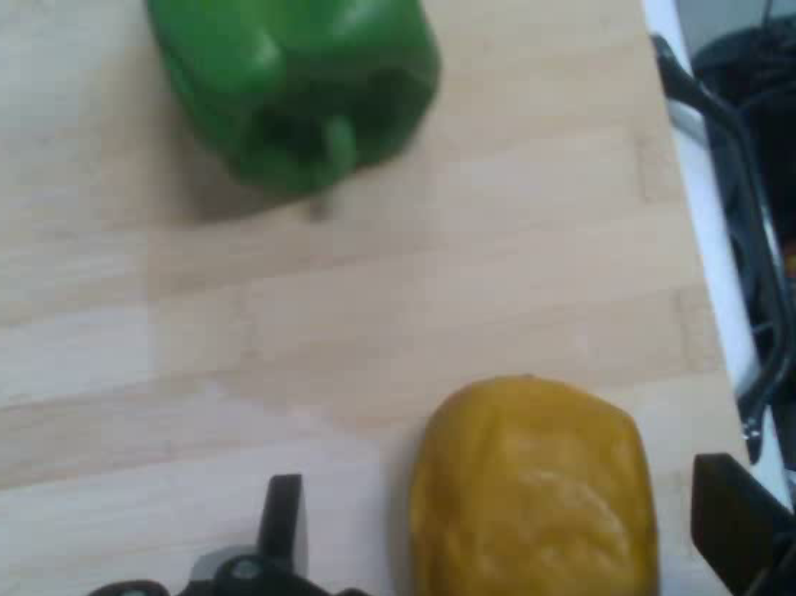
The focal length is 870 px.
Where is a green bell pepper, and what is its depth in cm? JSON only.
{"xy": [293, 80], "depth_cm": 20.5}
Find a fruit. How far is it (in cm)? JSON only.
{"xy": [536, 491], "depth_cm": 19.7}
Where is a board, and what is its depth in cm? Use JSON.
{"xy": [44, 362], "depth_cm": 25.9}
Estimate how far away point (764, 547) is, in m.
0.141
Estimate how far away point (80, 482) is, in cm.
25.4
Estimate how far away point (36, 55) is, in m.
0.271
